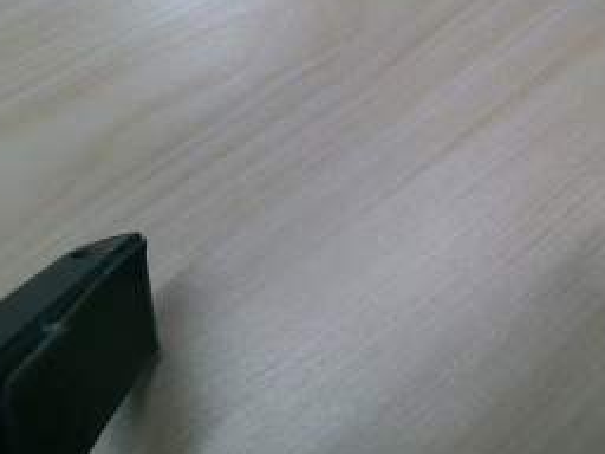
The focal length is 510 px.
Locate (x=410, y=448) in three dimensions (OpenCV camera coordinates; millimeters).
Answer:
(20, 40, 93)

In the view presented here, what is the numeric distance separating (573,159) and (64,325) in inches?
4.23

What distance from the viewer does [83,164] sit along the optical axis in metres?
0.124

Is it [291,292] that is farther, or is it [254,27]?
[254,27]

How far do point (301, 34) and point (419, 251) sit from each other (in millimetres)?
68

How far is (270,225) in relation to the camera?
0.114 metres

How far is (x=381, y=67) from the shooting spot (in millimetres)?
129

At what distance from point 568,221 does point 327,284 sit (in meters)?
0.055

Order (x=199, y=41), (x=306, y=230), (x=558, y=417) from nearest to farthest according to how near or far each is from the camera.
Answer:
1. (x=558, y=417)
2. (x=306, y=230)
3. (x=199, y=41)

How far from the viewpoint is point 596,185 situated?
0.111 meters

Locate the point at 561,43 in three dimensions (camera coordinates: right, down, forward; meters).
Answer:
(0.068, -0.048, 0.128)

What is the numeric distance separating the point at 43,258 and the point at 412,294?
0.078m

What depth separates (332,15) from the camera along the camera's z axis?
0.138 metres

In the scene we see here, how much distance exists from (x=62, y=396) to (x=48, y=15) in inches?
4.68

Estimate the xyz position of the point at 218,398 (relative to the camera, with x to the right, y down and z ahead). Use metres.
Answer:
(-0.015, 0.032, 0.099)

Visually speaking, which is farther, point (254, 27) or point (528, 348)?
point (254, 27)

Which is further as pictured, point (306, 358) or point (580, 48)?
point (580, 48)

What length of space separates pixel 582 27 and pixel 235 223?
0.345 feet

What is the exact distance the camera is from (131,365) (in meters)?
0.081

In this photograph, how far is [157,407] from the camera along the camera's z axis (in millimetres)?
99

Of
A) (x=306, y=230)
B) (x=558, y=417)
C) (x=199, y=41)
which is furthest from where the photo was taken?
(x=199, y=41)

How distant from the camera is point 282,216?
11.4 centimetres

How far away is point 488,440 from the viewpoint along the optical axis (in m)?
0.092
